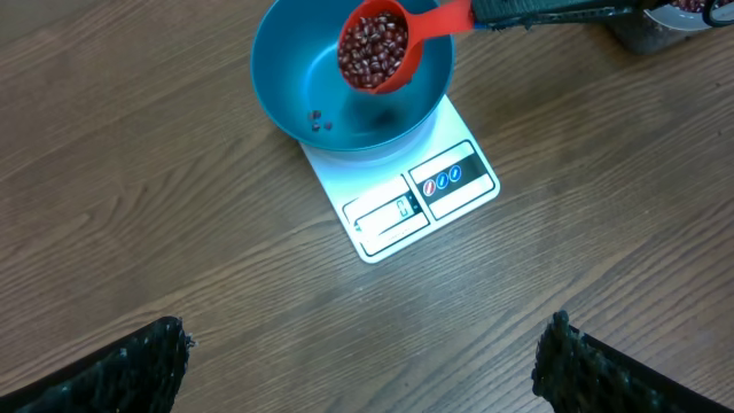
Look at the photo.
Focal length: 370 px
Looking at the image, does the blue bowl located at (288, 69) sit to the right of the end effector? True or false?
false
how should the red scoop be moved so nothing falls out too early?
keep it level and move slowly
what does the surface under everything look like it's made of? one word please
wood
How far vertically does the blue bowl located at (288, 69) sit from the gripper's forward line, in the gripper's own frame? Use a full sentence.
In the wrist view, the vertical jog that puts the tool tip in line with the blue bowl located at (288, 69) is 35 mm up.
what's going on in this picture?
a red scoop full of dark reddish beans is being held over a blue bowl on a white digital scale, with gripper fingers showing at the bottom edge.
